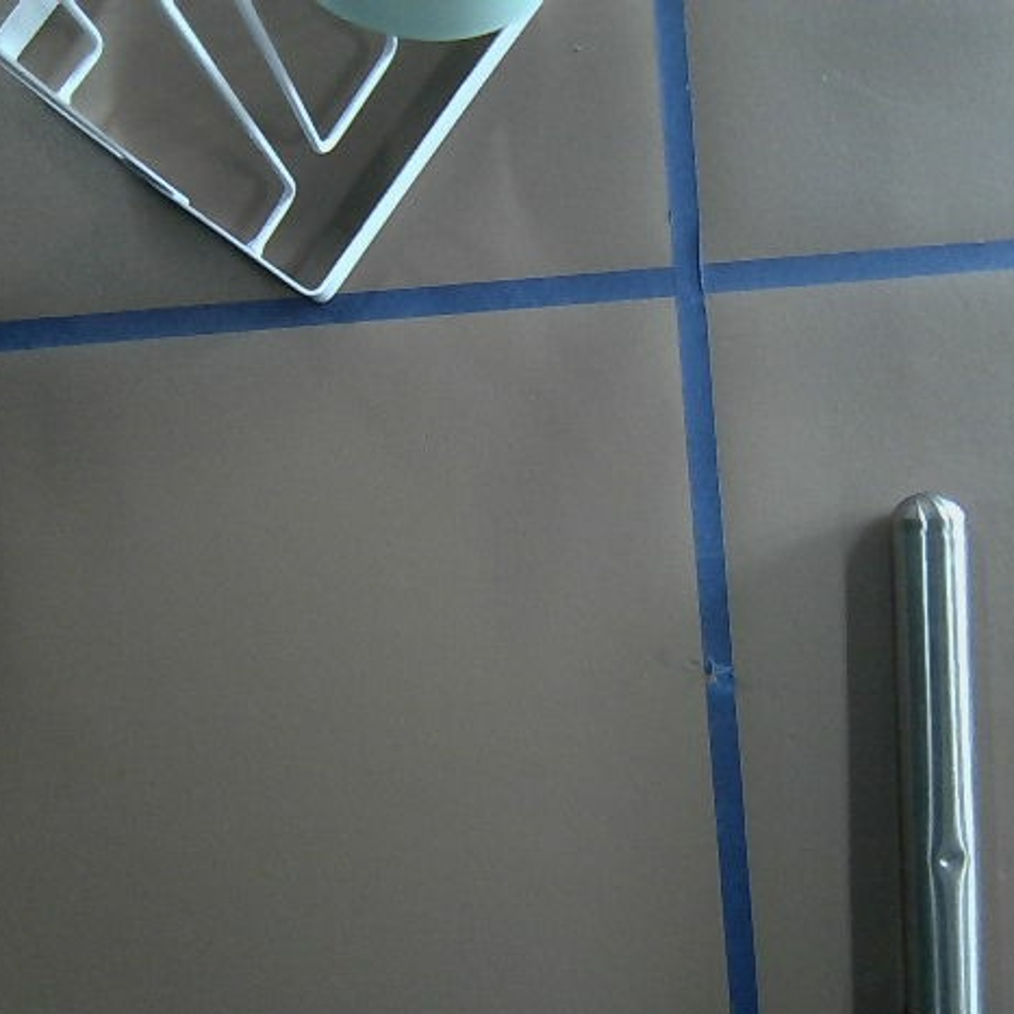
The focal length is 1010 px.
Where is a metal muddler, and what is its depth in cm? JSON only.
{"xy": [934, 761], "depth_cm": 32.9}
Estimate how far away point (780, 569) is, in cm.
34.1
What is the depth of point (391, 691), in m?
0.340
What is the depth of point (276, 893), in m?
0.342
